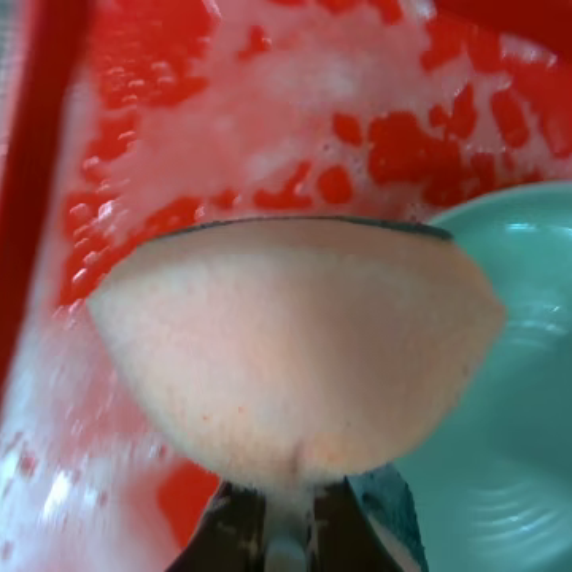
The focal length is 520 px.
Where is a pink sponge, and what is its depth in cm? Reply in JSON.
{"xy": [301, 331], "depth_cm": 7.7}
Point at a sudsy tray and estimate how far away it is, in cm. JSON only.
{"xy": [199, 110], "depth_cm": 15.0}
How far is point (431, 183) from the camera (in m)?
0.166
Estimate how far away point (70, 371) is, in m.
0.161
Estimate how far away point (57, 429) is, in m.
0.164
